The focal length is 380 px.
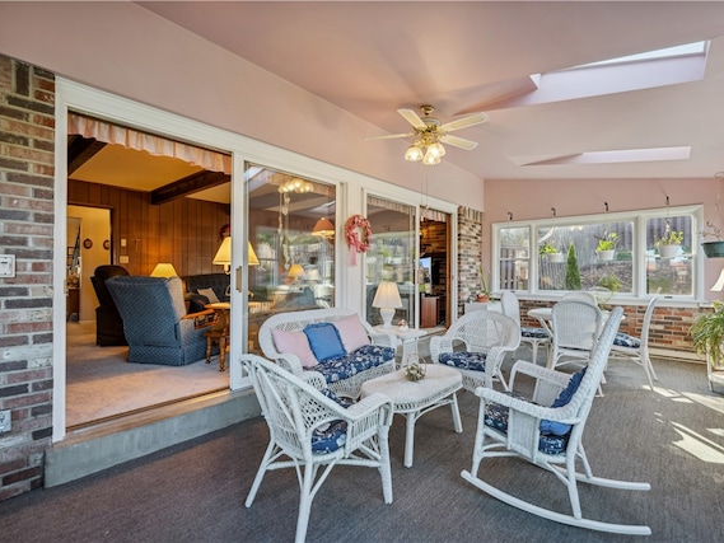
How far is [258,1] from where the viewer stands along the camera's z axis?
2.45 m

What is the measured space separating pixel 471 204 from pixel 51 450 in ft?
20.7

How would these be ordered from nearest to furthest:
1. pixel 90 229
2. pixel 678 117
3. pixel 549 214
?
1. pixel 678 117
2. pixel 549 214
3. pixel 90 229

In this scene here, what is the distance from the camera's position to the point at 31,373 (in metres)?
2.29

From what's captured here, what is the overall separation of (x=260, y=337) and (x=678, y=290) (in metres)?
6.05

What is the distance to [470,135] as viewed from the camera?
14.9ft

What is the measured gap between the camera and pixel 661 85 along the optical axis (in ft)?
9.48

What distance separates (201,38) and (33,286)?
7.06 ft

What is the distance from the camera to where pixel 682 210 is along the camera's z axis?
530 centimetres

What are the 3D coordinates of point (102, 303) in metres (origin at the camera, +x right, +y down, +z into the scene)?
(-3.67, 0.45, 5.50)

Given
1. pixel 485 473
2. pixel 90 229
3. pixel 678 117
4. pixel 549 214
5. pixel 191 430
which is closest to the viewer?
pixel 485 473

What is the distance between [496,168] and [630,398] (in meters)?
3.82

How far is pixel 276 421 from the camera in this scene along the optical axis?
78.3 inches

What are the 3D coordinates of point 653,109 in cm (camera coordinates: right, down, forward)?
(265, -147, 331)

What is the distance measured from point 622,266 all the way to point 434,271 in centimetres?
307

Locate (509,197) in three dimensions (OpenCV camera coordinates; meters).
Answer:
(2.77, -1.38, 6.93)

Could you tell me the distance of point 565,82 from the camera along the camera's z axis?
3.28 m

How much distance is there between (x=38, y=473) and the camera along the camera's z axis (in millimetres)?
2273

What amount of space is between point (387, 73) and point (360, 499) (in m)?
3.15

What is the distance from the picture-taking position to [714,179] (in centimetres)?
503

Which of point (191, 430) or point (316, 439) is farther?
point (191, 430)

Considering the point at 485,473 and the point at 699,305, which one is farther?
the point at 699,305

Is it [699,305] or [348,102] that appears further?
[699,305]
